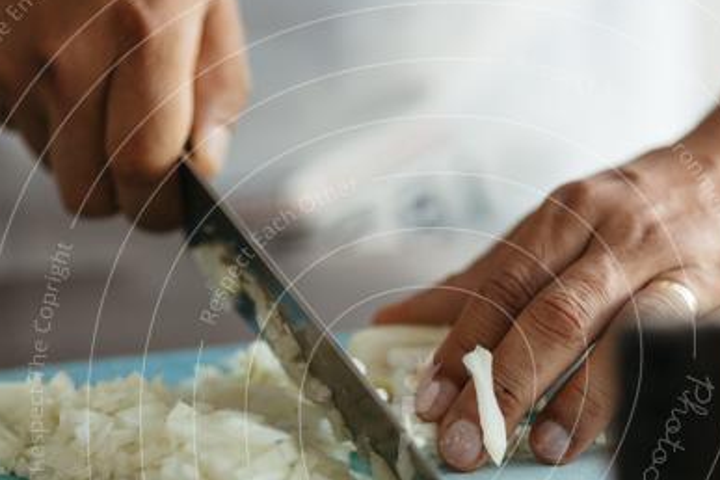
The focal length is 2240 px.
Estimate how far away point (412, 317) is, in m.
0.874
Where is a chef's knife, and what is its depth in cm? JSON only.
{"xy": [317, 356], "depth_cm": 82.5}
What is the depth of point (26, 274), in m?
0.995
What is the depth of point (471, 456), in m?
0.805
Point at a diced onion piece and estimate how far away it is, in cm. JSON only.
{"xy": [488, 402], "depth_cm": 80.5}
